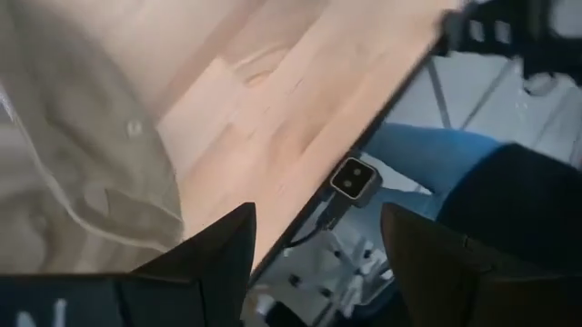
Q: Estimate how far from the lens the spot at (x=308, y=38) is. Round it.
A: Seen from the camera, the spot at (x=308, y=38) lies at a depth of 28 cm.
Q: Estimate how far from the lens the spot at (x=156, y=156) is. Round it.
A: Seen from the camera, the spot at (x=156, y=156) lies at a depth of 20 cm.
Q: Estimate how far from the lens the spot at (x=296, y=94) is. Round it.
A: Seen from the camera, the spot at (x=296, y=94) lies at a depth of 29 cm.
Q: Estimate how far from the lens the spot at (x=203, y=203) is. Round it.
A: Seen from the camera, the spot at (x=203, y=203) lies at a depth of 28 cm.
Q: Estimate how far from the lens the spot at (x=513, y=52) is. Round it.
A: Seen from the camera, the spot at (x=513, y=52) lies at a depth of 56 cm.
